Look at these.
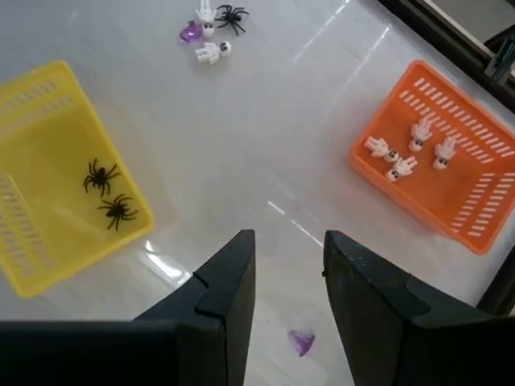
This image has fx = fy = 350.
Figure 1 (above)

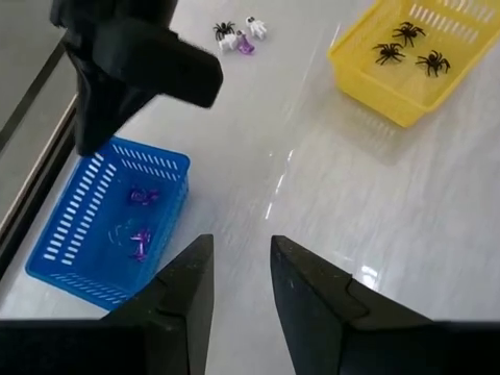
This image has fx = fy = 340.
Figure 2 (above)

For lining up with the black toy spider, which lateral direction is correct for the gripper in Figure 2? Right
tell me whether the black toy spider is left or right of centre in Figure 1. Left
